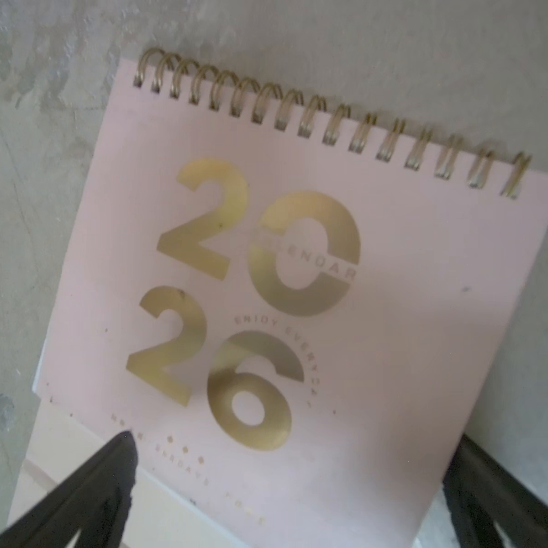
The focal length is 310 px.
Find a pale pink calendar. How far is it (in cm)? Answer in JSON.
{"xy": [302, 255], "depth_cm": 10.1}
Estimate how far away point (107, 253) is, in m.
0.126
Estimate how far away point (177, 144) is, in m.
0.116
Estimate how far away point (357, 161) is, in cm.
9.9
